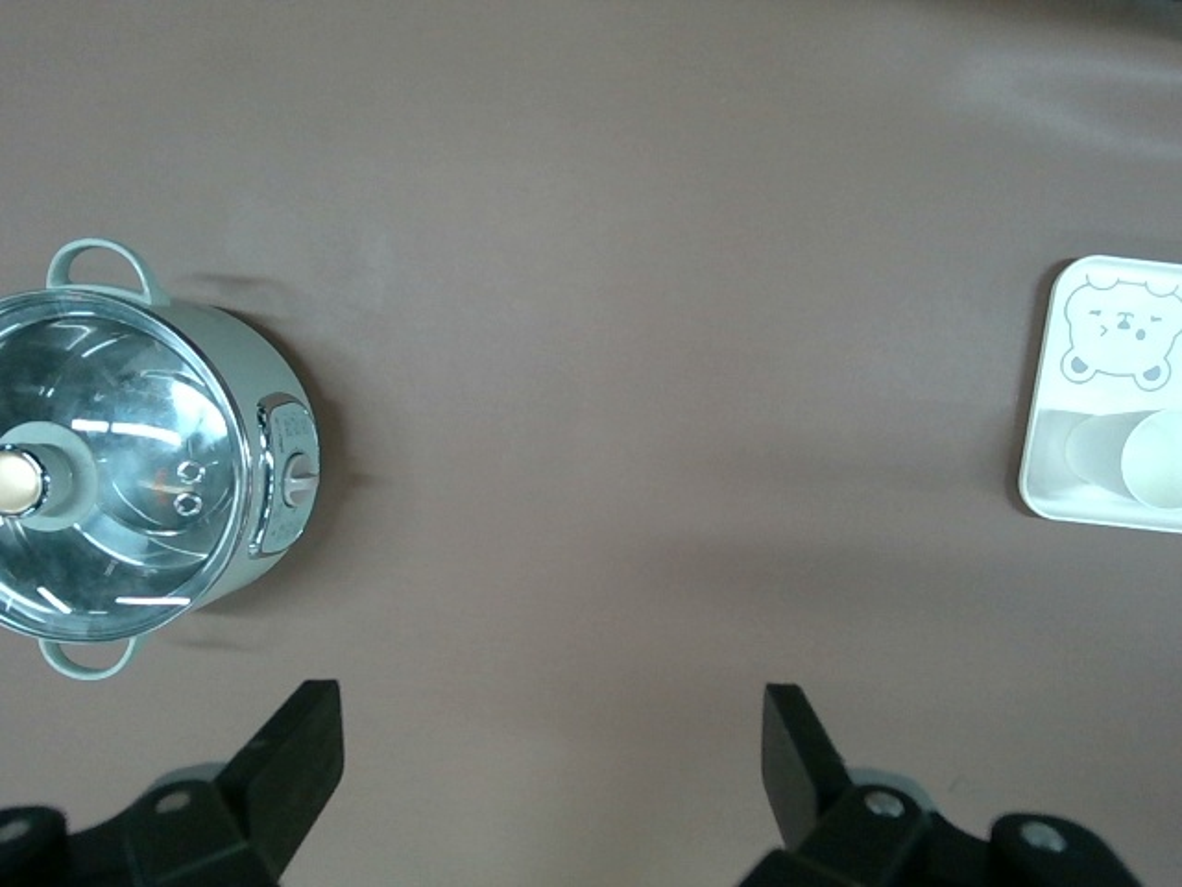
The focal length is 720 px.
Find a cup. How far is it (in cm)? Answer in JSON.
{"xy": [1155, 461], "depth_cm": 53.4}
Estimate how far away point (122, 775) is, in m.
0.65
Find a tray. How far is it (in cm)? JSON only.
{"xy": [1109, 396], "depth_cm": 60.4}
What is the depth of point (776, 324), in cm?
60.1
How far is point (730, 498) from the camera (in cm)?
61.6
